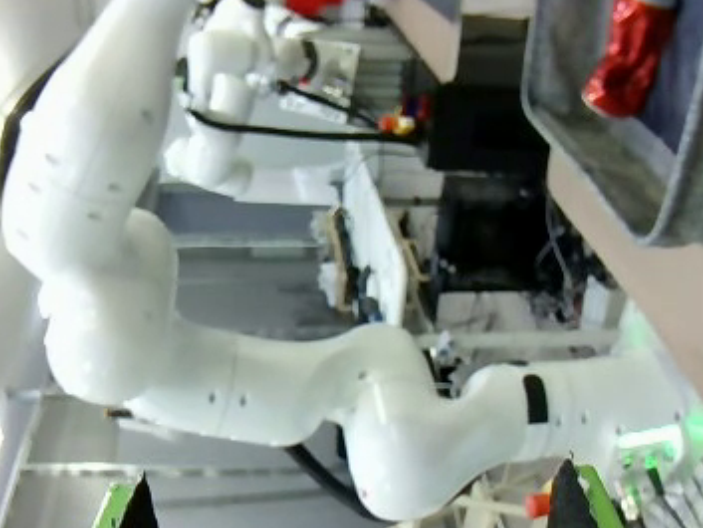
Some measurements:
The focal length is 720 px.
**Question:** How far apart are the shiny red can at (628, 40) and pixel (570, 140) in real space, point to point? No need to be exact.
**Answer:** 0.1 m

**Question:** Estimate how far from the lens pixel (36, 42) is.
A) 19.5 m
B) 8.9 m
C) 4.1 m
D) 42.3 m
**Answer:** C

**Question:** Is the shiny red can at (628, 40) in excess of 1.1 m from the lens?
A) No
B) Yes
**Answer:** A

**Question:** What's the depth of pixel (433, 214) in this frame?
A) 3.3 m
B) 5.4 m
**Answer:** A

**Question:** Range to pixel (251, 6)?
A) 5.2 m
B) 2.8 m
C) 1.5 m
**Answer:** C

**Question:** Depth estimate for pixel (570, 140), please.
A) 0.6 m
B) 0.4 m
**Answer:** A

